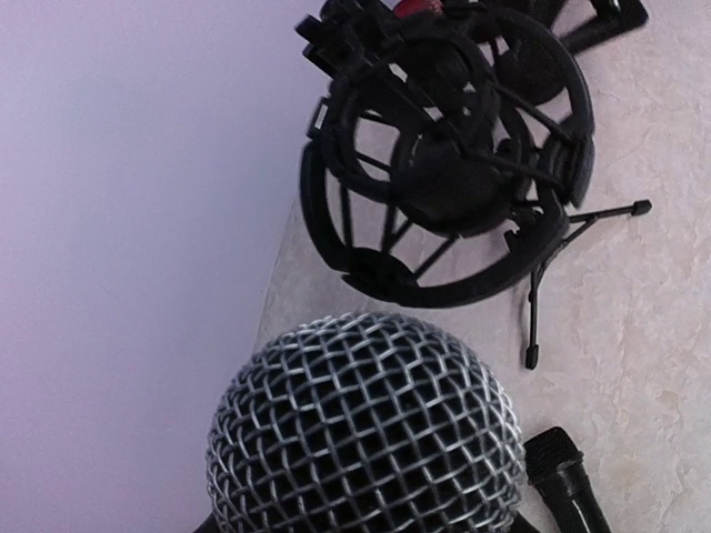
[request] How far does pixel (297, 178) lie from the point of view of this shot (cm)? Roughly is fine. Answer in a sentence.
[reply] Relative to the camera, pixel (297, 178) sits at a depth of 68 centimetres.
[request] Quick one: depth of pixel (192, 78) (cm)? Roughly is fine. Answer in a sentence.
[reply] The distance between the lens and pixel (192, 78) is 53 centimetres.
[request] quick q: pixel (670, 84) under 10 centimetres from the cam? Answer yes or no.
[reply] no
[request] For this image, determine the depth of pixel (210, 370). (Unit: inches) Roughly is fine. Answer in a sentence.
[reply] The distance from the camera to pixel (210, 370) is 22 inches.
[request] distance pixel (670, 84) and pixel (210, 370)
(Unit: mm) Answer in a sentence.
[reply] The vector from pixel (670, 84) to pixel (210, 370) has a length of 714 millimetres.
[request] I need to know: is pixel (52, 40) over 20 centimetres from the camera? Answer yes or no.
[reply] yes
